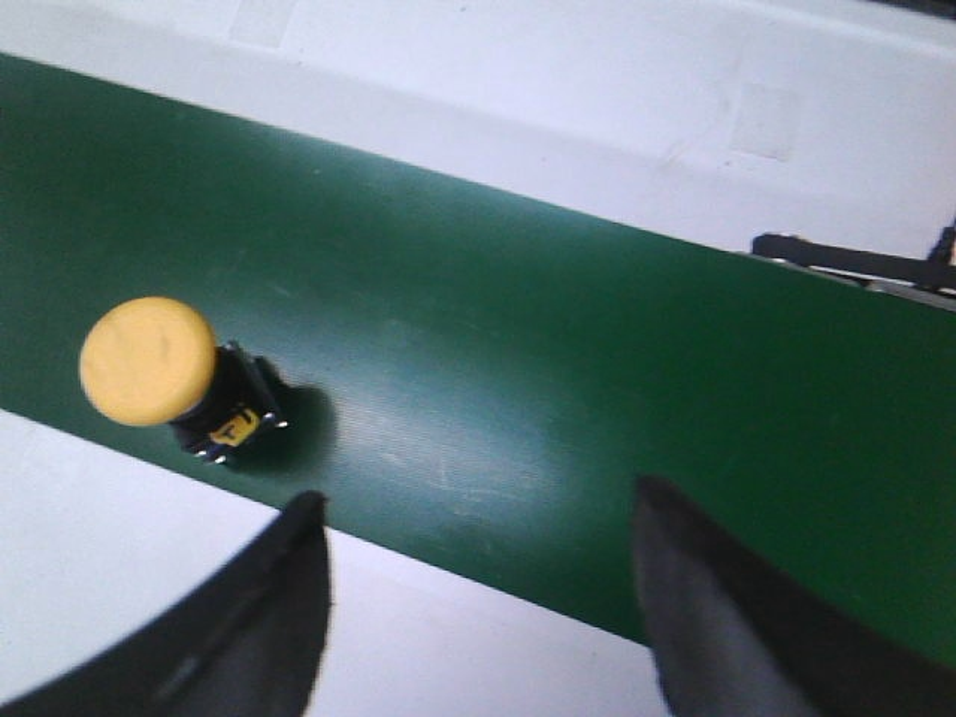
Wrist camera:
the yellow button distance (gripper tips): 0.13 m
